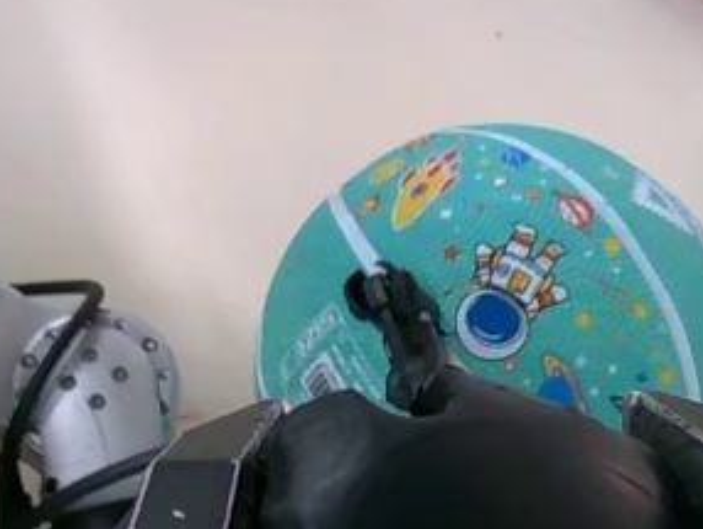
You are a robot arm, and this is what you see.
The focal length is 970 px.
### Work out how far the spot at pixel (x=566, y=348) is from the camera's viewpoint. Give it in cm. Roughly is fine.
It's 29 centimeters away.

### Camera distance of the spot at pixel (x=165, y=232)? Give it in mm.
Roughly 488 millimeters.

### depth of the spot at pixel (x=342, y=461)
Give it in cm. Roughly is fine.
It's 8 centimeters away.

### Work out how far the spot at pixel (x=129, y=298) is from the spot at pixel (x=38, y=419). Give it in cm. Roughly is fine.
I get 14 centimeters.

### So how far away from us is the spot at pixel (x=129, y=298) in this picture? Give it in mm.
The spot at pixel (x=129, y=298) sits about 452 millimeters away.

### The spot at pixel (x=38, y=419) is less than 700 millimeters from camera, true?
yep

